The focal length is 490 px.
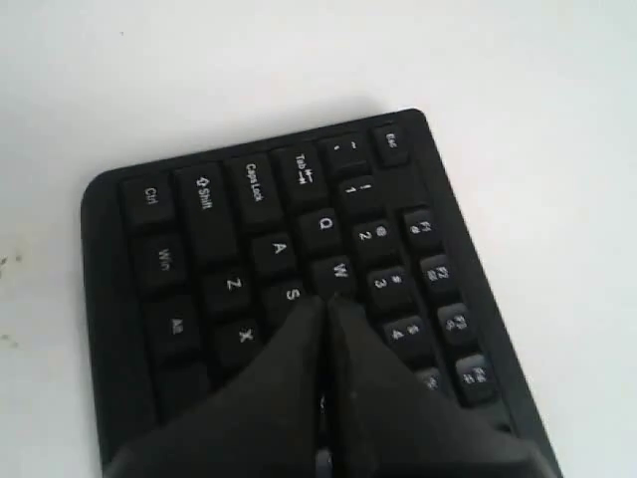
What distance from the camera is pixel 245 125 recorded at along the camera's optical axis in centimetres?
21.1

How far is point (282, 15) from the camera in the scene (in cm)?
22.9

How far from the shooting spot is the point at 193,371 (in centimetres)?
16.4

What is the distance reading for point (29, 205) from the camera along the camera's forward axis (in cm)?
19.1

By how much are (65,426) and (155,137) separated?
0.112 m

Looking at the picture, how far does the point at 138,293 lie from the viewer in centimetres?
17.1

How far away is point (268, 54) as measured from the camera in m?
0.222

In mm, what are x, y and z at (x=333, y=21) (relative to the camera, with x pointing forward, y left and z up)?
(231, -7, 93)

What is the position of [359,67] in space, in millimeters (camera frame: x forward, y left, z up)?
(225, -19, 70)

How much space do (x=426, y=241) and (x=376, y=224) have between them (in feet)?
0.065

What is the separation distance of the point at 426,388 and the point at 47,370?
0.153 metres

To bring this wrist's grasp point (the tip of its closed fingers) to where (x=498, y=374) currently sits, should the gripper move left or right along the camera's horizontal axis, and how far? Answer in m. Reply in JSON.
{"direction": "right", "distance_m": 0.062}

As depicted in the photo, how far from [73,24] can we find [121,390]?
0.514 feet

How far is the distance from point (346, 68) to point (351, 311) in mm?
149

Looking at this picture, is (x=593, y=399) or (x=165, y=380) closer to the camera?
(x=165, y=380)

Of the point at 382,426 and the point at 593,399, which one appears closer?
the point at 382,426

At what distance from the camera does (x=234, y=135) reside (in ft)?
0.686

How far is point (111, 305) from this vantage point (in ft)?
0.559

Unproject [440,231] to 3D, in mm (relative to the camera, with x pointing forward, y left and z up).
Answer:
(188, -47, -5)

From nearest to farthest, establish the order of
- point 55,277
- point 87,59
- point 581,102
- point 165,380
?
point 165,380 → point 55,277 → point 87,59 → point 581,102

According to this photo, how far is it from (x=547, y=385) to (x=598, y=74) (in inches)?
5.86

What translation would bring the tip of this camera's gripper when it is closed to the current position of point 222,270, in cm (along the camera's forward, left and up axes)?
(5.4, 3.5, 1.6)

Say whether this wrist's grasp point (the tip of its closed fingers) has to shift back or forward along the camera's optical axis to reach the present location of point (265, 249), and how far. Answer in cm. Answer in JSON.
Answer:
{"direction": "forward", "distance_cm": 5.7}

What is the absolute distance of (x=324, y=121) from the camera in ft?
0.708

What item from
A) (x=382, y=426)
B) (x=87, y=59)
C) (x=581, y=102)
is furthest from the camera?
(x=581, y=102)

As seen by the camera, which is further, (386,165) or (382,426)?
(386,165)

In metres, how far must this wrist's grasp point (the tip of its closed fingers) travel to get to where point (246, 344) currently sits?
0.055
